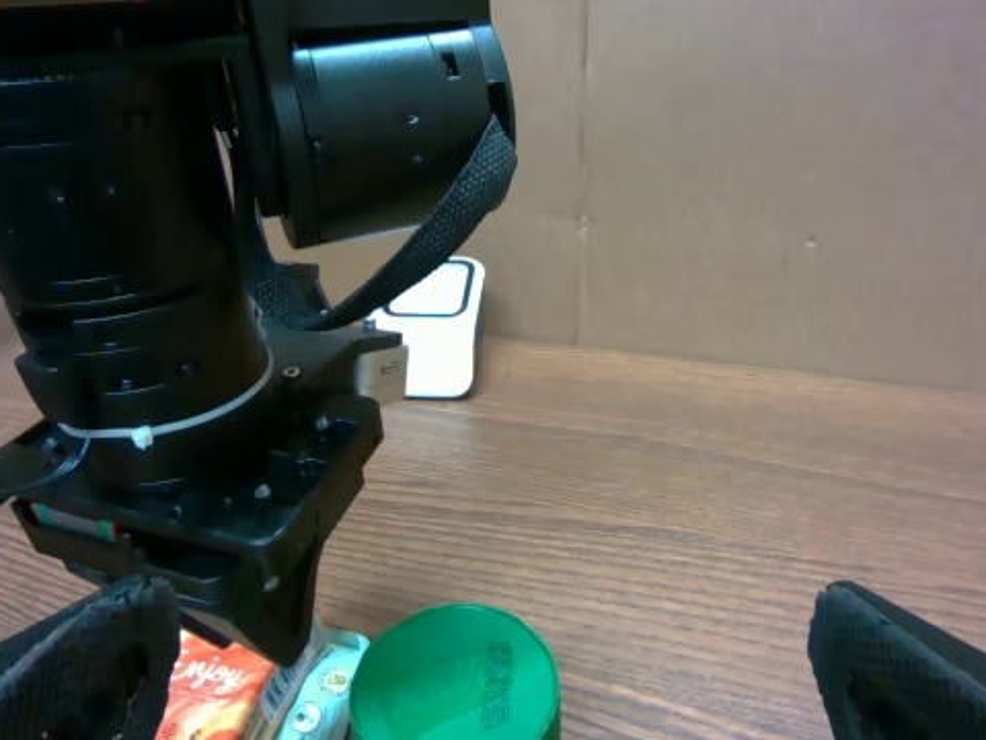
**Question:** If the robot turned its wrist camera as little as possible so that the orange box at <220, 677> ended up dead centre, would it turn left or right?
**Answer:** left

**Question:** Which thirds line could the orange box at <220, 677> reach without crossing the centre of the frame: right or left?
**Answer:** left

